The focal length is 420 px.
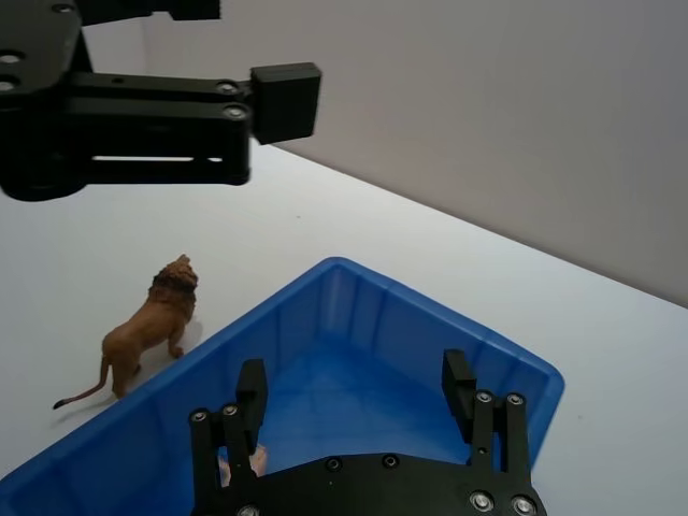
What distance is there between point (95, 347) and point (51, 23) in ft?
0.934

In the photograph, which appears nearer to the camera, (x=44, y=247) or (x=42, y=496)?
(x=42, y=496)

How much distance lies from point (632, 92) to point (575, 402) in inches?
11.42

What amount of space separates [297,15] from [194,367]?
0.496m

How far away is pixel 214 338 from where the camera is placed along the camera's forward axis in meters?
0.251

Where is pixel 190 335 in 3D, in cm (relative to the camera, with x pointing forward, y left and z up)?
(34.9, 12.5, -6.4)

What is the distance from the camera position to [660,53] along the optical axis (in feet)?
1.215

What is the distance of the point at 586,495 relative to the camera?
27.1 centimetres

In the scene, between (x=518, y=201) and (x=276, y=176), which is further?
(x=276, y=176)

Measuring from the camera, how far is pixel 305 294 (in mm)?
302

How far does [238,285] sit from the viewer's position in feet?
1.321

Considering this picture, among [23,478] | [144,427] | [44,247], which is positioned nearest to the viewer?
[23,478]

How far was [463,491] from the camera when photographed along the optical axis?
10.8 cm

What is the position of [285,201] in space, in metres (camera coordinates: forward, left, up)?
(0.529, 0.071, 0.071)

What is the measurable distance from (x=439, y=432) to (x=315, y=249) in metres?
0.231

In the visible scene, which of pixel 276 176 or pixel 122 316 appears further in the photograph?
pixel 276 176

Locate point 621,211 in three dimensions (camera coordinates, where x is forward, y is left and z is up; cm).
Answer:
(44.3, -29.5, 5.0)

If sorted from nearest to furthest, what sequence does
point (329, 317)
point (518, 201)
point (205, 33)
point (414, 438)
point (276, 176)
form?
1. point (414, 438)
2. point (329, 317)
3. point (518, 201)
4. point (276, 176)
5. point (205, 33)

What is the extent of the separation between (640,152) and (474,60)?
191 millimetres

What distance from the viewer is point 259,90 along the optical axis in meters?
0.108

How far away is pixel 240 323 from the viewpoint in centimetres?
26.3

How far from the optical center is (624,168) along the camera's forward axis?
0.424 m

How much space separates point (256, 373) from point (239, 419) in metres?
0.022
